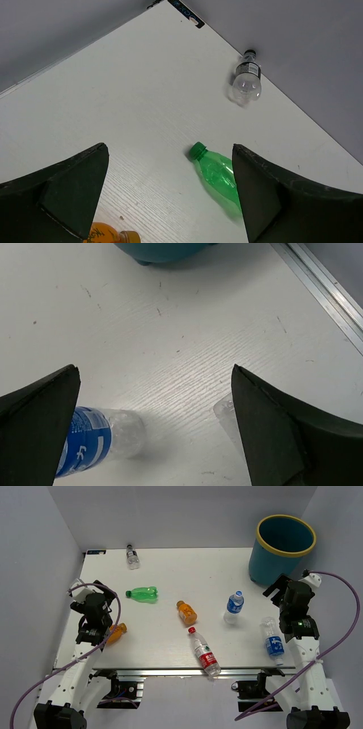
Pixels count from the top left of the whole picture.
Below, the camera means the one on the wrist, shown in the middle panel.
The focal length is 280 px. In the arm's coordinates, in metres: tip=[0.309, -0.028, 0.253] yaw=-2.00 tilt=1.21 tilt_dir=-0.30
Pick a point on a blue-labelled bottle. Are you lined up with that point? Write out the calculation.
Blue-labelled bottle: at (91, 439)
Where the gripper would land if lowered vertically: (219, 408)
Offset right in the image ≈ -0.103 m
Offset up in the image ≈ -0.037 m
Image right, in the arm's axes = (cos(yaw), sin(yaw)) = (cos(-2.00), sin(-2.00)) = (-0.416, -0.909)
Image up, in the arm's axes = (-sin(yaw), cos(yaw)) = (0.909, -0.416)
Move = offset right * image right + offset up * image up = -0.103 * (-0.416, -0.909) + (-0.037) * (0.909, -0.416) = (0.009, 0.109) m
Target = tip + move = (0.309, -0.028) + (0.009, 0.109) = (0.318, 0.081) m
Distance to move = sqrt(0.009^2 + 0.109^2) = 0.109 m
Lined up (within 0.02 m)? 0.109 >= 0.02, so no
